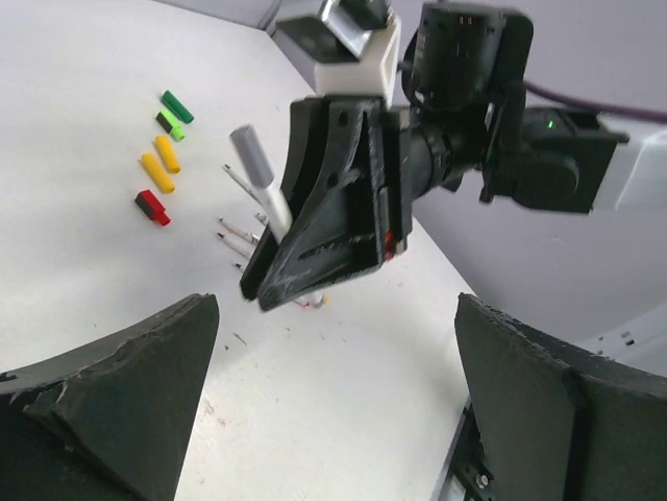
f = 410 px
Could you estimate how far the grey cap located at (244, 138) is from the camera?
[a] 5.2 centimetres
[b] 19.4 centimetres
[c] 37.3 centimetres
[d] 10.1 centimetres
[b] 19.4 centimetres
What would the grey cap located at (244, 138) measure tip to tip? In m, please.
0.031 metres
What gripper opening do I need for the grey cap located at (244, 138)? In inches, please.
0.5 inches
